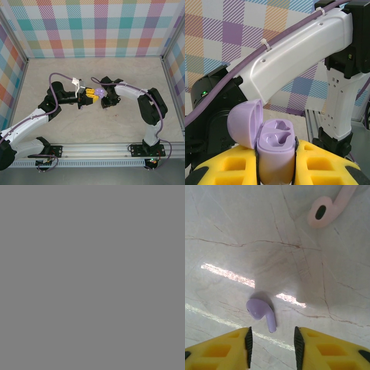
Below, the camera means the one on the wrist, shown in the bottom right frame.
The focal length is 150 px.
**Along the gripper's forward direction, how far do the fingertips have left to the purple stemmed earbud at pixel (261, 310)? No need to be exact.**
Approx. 2 cm

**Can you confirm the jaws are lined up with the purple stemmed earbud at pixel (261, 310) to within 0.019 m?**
Yep

